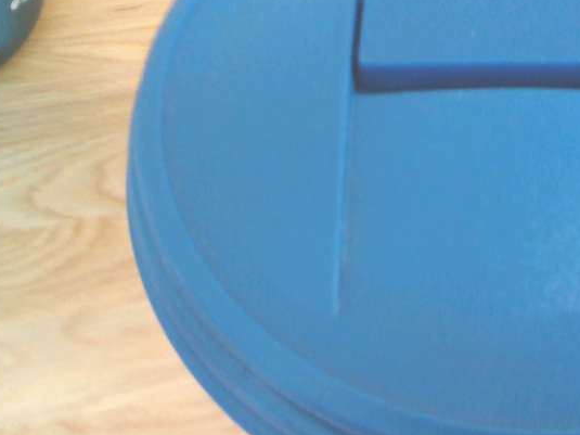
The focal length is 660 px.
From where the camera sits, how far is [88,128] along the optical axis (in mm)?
375

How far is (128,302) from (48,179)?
0.09 meters

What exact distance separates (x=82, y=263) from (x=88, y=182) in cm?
4.7

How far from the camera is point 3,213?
1.165ft

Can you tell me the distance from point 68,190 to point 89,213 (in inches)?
0.78

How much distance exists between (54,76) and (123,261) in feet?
0.44

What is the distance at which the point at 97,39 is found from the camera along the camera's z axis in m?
0.40

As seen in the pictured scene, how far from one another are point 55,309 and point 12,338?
24mm

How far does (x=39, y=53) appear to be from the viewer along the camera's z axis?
404mm

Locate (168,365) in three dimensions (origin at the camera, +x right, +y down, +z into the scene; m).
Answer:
(-0.057, 0.069, 0.308)

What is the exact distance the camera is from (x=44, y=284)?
1.094ft

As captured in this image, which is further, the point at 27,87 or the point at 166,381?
the point at 27,87

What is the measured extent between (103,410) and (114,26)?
0.23 m

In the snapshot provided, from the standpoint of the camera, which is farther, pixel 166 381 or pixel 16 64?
pixel 16 64

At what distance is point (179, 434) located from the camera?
29.3 centimetres

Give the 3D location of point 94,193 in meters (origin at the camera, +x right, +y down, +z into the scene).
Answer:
(-0.104, -0.013, 0.355)

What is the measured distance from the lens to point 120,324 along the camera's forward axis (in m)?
0.32

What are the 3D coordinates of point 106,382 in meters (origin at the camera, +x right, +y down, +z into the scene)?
(-0.085, 0.077, 0.308)

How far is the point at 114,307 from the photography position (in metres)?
0.32

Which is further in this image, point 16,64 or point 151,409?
point 16,64

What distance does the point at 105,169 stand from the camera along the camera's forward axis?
0.36m
